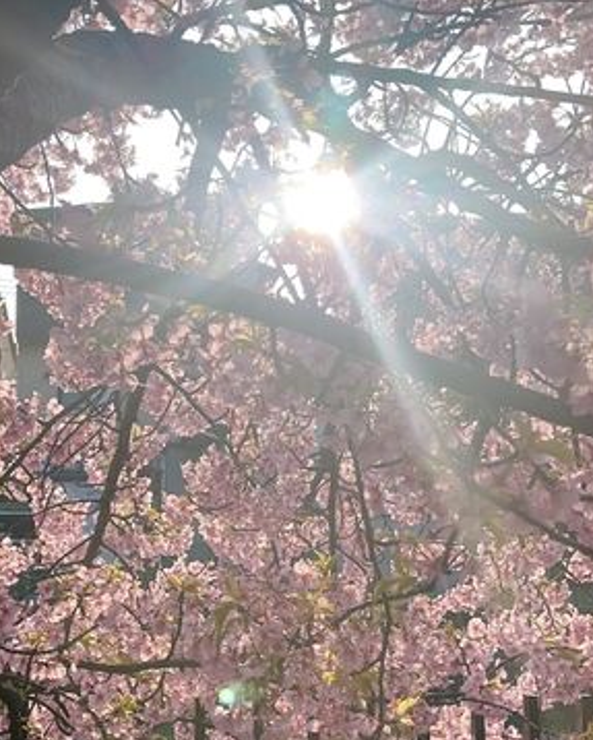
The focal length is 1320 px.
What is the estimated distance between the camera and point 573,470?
2.60m

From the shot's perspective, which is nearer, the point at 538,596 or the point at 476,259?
the point at 476,259

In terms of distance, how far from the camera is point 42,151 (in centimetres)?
432

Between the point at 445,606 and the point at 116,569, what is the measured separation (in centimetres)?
135

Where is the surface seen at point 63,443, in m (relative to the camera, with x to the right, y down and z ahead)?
(-0.87, 0.28, 4.94)

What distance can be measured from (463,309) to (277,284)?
0.76 meters

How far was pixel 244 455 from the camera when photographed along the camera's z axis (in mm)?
4633

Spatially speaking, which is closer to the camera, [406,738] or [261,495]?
[406,738]

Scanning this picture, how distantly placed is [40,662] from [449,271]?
6.19ft

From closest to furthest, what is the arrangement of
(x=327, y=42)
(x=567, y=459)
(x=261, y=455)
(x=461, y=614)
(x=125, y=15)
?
(x=567, y=459) < (x=327, y=42) < (x=125, y=15) < (x=261, y=455) < (x=461, y=614)

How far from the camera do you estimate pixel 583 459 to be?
310 centimetres

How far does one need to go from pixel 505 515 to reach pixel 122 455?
4.57 ft

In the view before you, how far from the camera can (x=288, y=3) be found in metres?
3.11

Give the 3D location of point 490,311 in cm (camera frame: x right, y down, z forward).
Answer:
(43, -13, 294)

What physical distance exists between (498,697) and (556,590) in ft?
2.03

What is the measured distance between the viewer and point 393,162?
306cm

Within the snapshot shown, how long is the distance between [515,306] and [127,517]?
2.49 metres

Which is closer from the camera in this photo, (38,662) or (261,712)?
(261,712)

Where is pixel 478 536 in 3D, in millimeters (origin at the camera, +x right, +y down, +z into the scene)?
(390, 357, 2834)

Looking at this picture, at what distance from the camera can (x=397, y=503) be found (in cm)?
425

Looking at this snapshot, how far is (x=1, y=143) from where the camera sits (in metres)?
2.42

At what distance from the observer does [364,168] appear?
314cm

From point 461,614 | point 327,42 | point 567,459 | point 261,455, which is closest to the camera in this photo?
point 567,459
